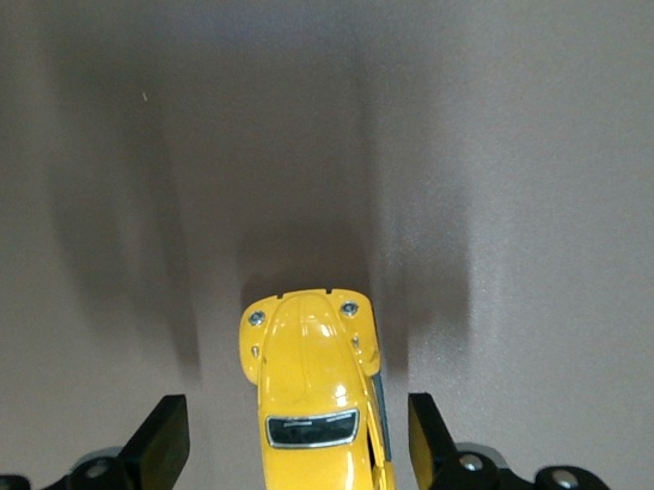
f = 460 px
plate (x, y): Not found
